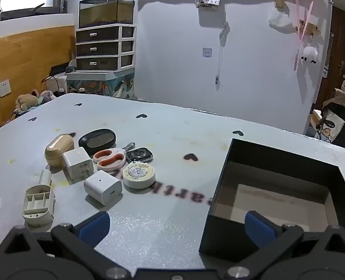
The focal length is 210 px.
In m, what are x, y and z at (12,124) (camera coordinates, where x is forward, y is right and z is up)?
(0.508, -0.498, 0.062)

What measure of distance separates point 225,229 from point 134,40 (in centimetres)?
127.6

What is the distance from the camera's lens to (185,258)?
0.205 metres

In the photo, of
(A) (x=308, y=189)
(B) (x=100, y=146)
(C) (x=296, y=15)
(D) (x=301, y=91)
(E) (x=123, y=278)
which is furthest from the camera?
(D) (x=301, y=91)

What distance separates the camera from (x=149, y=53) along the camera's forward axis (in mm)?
1222

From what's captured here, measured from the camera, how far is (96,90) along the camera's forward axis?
1.096 m

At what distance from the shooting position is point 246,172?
0.331 metres

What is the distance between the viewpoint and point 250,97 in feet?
3.669

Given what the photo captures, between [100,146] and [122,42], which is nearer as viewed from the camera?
[100,146]

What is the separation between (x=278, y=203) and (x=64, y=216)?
0.317 m

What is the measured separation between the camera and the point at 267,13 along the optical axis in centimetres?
87.4

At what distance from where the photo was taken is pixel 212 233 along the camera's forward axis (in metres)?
0.189

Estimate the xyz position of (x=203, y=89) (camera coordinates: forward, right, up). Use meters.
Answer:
(1.204, 0.182, 0.300)

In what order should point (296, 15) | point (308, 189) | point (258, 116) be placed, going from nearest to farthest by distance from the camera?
point (308, 189), point (296, 15), point (258, 116)

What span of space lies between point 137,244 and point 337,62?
11.249 feet

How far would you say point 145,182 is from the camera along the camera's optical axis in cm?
30.1

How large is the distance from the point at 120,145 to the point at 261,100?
950 mm

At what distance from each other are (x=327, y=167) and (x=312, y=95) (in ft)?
3.059

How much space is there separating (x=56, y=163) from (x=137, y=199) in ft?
0.568

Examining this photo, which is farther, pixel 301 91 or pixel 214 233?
pixel 301 91

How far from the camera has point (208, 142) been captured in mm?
443

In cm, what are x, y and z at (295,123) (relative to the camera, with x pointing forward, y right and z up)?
(107.6, 72.4, 11.3)

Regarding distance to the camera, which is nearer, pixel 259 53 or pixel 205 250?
pixel 205 250
